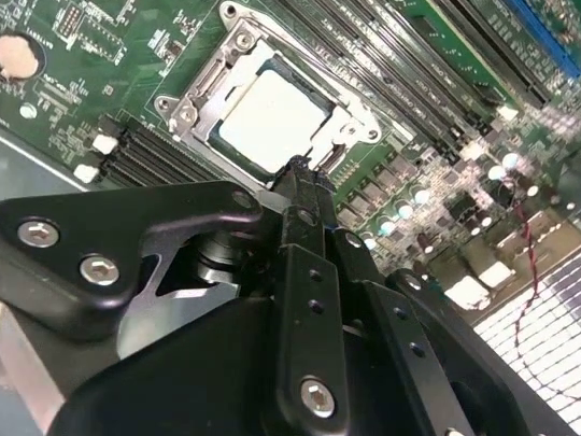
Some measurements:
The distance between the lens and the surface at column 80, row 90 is 207 mm.
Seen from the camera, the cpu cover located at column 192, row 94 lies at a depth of 207 mm.
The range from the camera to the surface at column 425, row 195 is 239 mm.
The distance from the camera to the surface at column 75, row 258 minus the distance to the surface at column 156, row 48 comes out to -131 mm.
